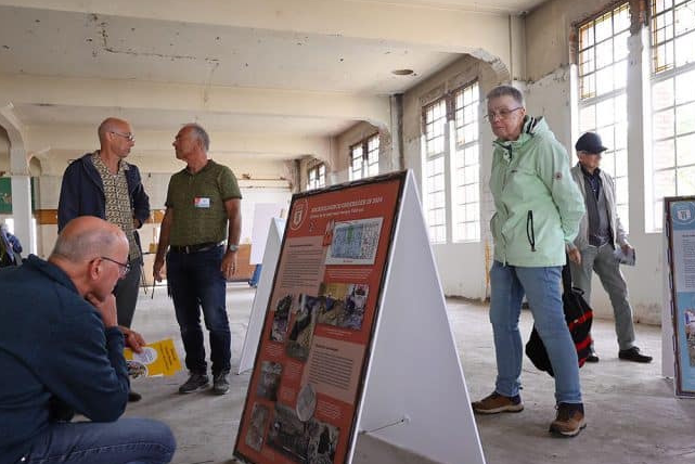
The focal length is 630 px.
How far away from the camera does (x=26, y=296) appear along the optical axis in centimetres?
157

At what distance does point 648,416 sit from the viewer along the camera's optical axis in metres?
3.13

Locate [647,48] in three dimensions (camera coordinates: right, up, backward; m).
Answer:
(3.21, 1.95, -6.86)

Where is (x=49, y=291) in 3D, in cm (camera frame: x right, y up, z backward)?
(-76, -15, -159)

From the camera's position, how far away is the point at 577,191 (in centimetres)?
288

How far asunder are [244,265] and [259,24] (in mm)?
12003

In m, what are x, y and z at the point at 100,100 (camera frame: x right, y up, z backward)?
(-4.28, 2.27, -11.02)

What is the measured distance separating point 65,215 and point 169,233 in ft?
2.04

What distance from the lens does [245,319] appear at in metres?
8.42

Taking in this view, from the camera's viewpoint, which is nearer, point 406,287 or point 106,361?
point 106,361

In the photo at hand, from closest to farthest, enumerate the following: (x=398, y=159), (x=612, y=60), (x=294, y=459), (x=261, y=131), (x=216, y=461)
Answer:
(x=294, y=459), (x=216, y=461), (x=612, y=60), (x=398, y=159), (x=261, y=131)

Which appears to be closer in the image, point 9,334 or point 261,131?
point 9,334

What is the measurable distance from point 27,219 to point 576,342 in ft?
46.0

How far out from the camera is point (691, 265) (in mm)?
3563

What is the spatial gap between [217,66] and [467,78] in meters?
4.05

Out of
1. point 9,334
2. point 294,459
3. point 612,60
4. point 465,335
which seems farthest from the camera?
point 612,60

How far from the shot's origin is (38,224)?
18379 mm

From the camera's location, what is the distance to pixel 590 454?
2.58 meters

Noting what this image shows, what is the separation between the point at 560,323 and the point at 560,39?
623 centimetres

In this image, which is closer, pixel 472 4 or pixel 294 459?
pixel 294 459

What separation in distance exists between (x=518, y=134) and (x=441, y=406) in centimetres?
134

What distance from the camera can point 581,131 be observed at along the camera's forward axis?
7794 millimetres

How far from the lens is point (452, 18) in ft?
27.7
